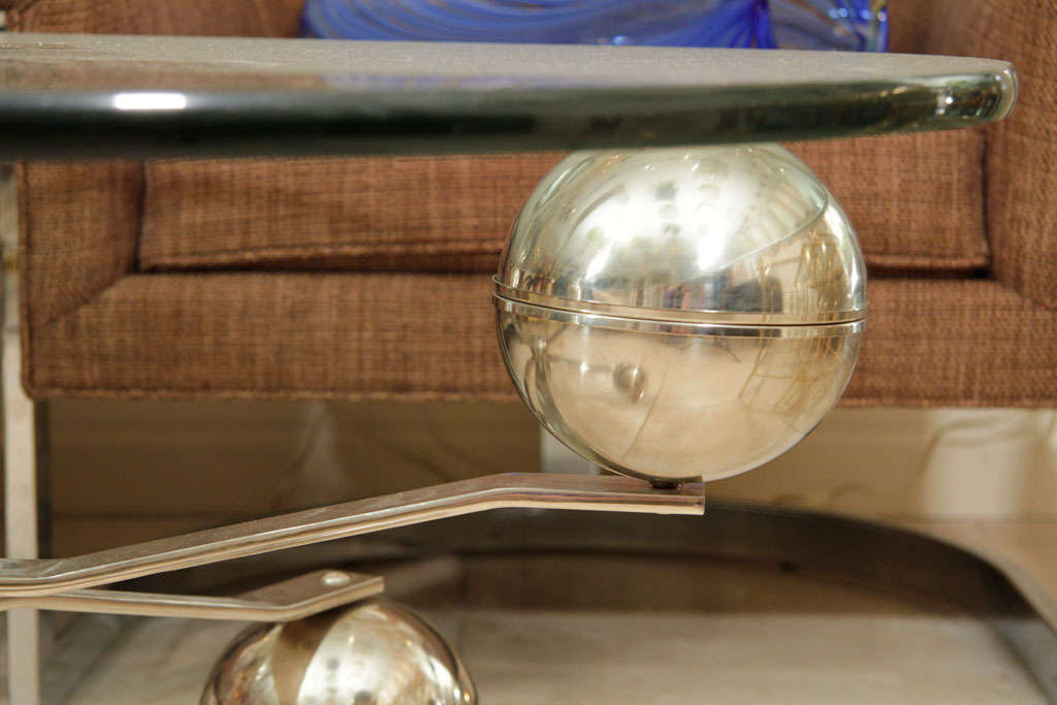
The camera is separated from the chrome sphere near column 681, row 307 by 26.5 inches.
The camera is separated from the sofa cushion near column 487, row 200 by 41.7 inches.
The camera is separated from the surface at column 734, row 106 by 22.8 inches.
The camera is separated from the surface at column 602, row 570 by 52.5 inches.
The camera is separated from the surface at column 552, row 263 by 27.5 inches.
